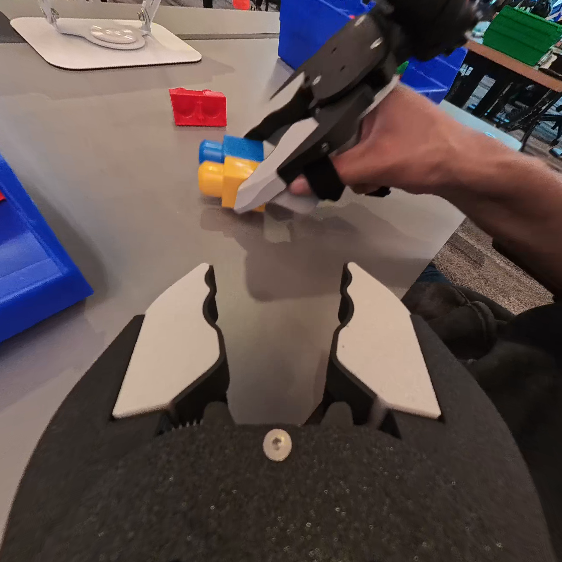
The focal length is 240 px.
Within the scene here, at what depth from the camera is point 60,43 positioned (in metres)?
0.33

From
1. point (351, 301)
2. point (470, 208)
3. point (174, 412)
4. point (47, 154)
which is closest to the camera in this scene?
point (174, 412)

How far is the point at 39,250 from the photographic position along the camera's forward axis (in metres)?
0.17

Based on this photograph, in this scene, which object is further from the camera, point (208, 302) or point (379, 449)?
point (208, 302)

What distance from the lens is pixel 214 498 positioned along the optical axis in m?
0.04

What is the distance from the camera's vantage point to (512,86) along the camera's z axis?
1.34 m

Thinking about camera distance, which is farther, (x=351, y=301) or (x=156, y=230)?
(x=156, y=230)

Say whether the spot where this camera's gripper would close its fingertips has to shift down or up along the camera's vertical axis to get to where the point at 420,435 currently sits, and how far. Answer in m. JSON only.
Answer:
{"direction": "down", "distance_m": 0.045}

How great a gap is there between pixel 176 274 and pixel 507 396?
0.988 ft

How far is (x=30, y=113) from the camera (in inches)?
9.89

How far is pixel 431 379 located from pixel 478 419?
0.01m

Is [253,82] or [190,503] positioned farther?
[253,82]

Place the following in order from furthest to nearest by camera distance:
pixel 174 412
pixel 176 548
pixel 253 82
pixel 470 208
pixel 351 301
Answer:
pixel 253 82 → pixel 470 208 → pixel 351 301 → pixel 174 412 → pixel 176 548

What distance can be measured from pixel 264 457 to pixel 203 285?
0.07m

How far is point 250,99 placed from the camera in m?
0.37

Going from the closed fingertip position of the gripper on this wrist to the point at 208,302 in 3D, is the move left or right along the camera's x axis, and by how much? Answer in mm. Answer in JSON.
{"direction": "left", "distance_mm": 29}

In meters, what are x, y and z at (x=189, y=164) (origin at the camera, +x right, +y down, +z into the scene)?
(-0.101, -0.128, 0.259)

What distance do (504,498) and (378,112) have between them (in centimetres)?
20.9

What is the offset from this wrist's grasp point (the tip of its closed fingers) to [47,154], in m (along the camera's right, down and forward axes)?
(-0.222, -0.111, 0.082)

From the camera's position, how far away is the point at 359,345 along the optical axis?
0.08m

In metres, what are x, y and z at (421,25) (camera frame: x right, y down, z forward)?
(0.077, -0.140, 0.129)

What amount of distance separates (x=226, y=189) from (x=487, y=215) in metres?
0.22

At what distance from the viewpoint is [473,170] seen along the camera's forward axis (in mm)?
175

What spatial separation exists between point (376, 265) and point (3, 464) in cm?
28.1

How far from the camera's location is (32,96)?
0.27 metres

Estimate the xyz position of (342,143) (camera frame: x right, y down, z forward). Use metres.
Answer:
(0.039, -0.088, 0.152)

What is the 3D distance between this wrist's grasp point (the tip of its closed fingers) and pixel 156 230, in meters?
0.13
